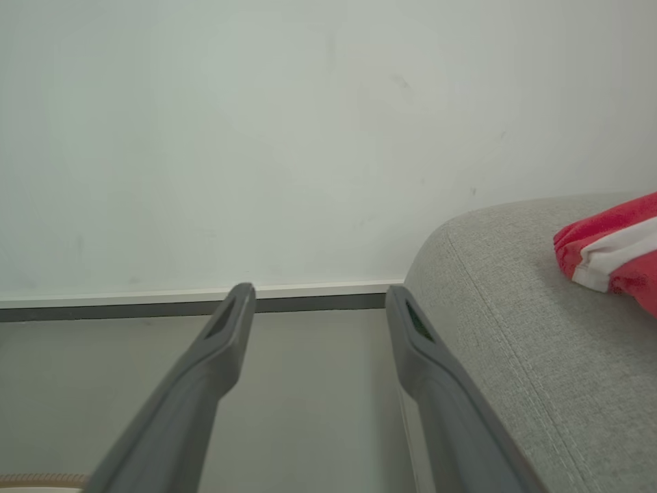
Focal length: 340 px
Question: I wonder if the spot at (486, 150) is further away from the camera than the spot at (563, 475). (yes/no)
Answer: Yes

Question: I wonder if the spot at (241, 135) is further away from the camera than the spot at (577, 337). (yes/no)
Answer: Yes

Question: I wonder if the spot at (196, 398) is further away from the camera than the spot at (349, 165). (yes/no)
Answer: No

Question: If you stretched a string from the spot at (196, 398) straight to the spot at (411, 168), how long would it be (cm)? Roughly is fine. Number only.
Answer: 56

Question: Report the point-to-point distance between the spot at (563, 475) and the spot at (241, 135). I need it in cm. Roughly is fine. Number only.
Answer: 56

Question: Tell me how far into the scene the spot at (411, 168) sits, measured from the camera. I need it in cm. Roughly is fine. Number only.
Answer: 57

Question: Next, the distance between the spot at (577, 337) and the spot at (486, 150). I need it in cm. Roughly is fine. Number only.
Answer: 44

